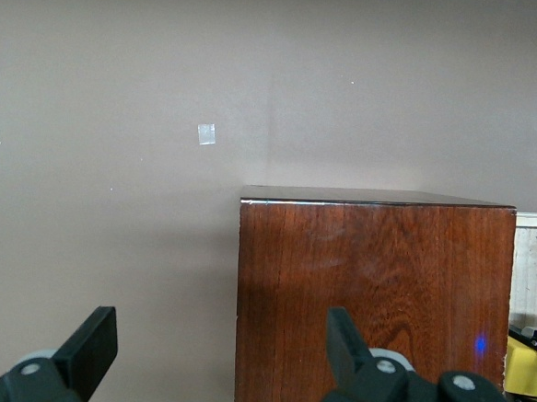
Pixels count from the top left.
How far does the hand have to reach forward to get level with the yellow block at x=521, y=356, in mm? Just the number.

202

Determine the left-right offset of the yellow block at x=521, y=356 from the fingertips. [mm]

right 304

